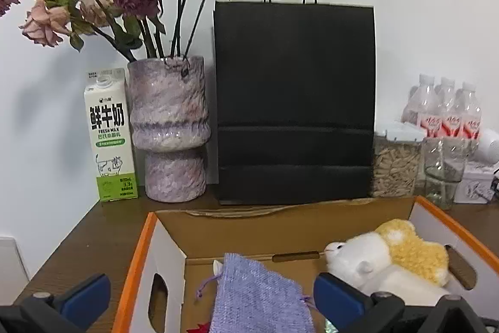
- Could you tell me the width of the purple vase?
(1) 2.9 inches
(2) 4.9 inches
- 2
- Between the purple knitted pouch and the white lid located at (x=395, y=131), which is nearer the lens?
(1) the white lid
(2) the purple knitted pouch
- 2
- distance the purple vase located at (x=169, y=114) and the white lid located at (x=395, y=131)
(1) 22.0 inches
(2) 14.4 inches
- 2
